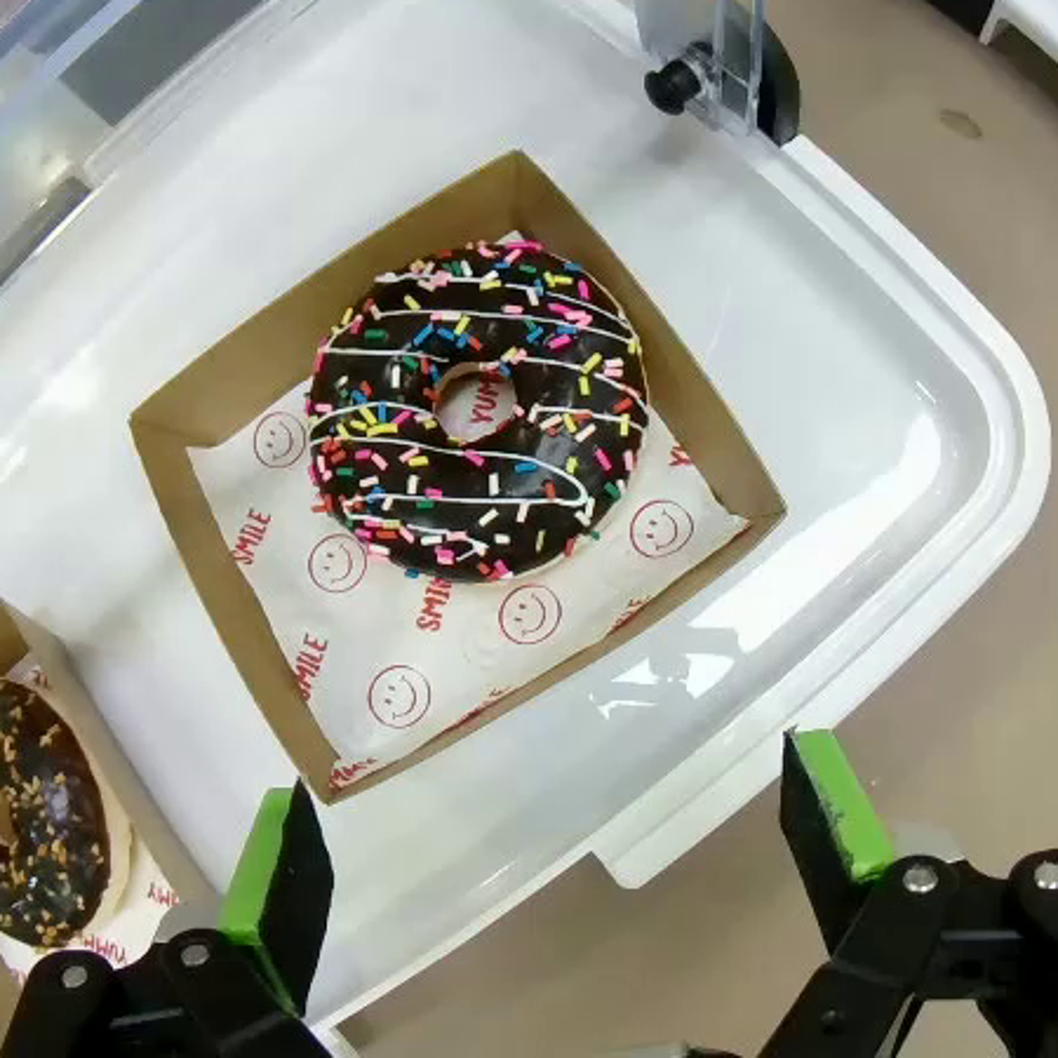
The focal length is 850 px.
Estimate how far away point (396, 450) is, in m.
0.216
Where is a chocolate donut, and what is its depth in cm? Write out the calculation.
Pixel: (487, 506)
Endpoints: (469, 246), (486, 579)
Apparent size = √((486 - 469)² + (579 - 246)²) = 333 px
Real size ≈ 8.9 cm
Depth = focal length · real size / apparent size = 850 · 8.9 / 333 = 22.7 cm
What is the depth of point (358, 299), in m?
0.230
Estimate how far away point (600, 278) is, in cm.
22.9
